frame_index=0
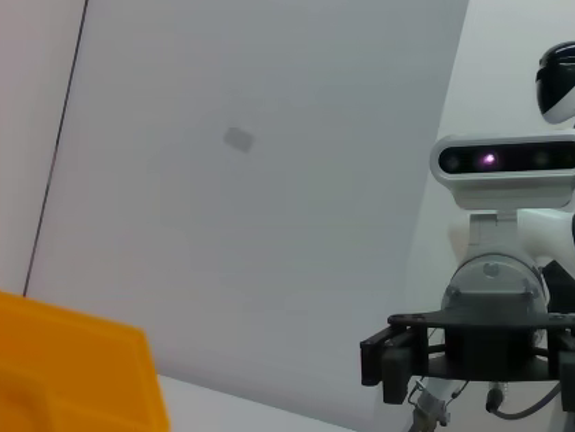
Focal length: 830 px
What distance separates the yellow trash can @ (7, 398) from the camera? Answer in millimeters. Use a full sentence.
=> The distance between the lens and the yellow trash can @ (7, 398) is 443 millimeters.
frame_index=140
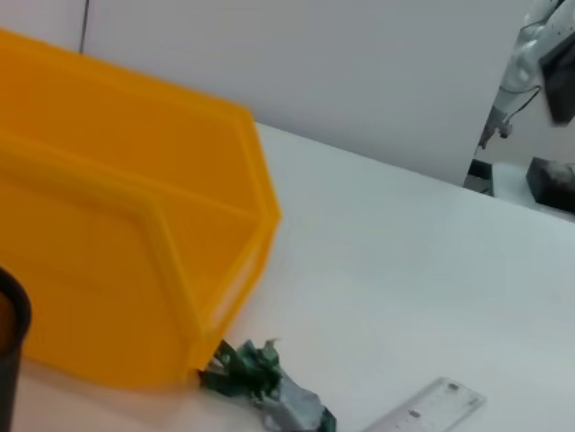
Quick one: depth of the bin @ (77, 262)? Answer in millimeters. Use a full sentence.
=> The bin @ (77, 262) is at a depth of 381 millimeters.
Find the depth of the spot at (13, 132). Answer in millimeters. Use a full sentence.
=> The depth of the spot at (13, 132) is 505 millimeters.
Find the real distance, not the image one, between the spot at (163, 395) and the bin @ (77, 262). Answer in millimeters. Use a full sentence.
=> The segment joining the spot at (163, 395) and the bin @ (77, 262) has a length of 89 millimeters.
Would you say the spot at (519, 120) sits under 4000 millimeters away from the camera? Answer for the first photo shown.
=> yes
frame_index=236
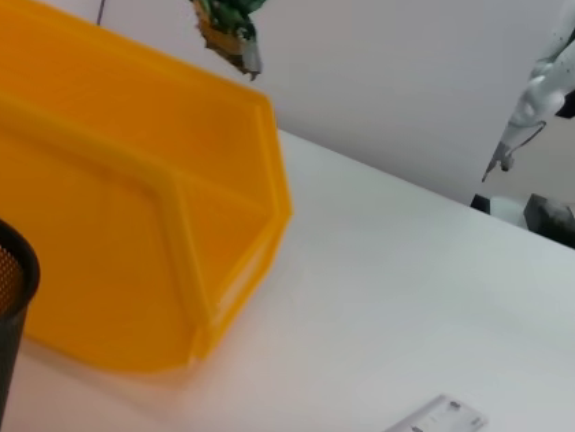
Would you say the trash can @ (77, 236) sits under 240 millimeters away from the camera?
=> no
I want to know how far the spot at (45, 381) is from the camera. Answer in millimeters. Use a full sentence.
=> The distance from the camera to the spot at (45, 381) is 387 millimeters.
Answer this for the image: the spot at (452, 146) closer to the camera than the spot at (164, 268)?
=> no
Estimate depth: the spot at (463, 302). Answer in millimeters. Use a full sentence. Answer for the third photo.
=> The spot at (463, 302) appears at a camera distance of 588 millimeters.
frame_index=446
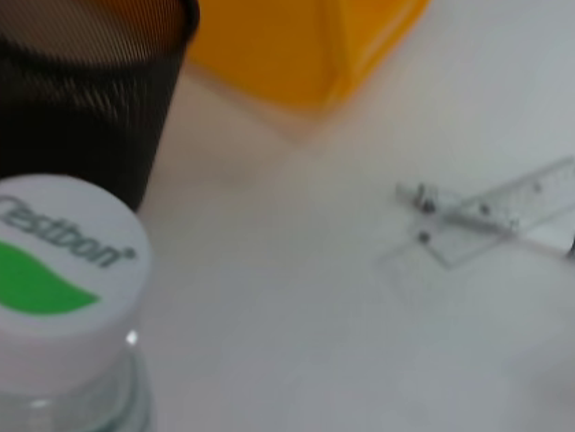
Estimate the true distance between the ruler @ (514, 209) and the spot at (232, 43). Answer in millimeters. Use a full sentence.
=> In the real scene, the ruler @ (514, 209) and the spot at (232, 43) are separated by 171 millimeters, point to point.
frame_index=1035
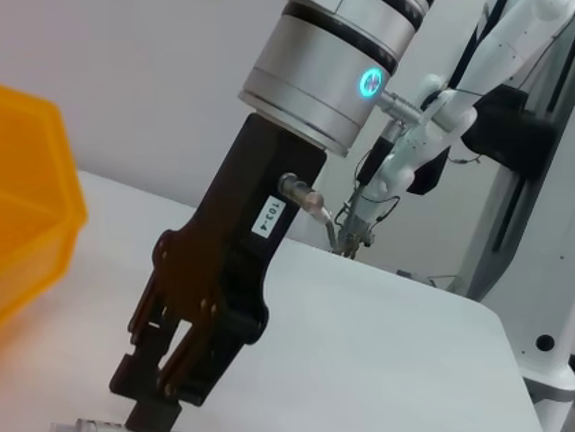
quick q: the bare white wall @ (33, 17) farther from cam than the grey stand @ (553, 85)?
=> no
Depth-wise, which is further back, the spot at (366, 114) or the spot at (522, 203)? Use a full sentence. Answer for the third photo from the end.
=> Looking at the spot at (366, 114) and the spot at (522, 203), the one further back is the spot at (522, 203).
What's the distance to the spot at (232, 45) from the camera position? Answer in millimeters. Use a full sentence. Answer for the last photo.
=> From where the picture was taken, the spot at (232, 45) is about 782 millimeters away.
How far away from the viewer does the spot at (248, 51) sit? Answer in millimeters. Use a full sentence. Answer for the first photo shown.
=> The camera sees the spot at (248, 51) at a depth of 870 millimeters.
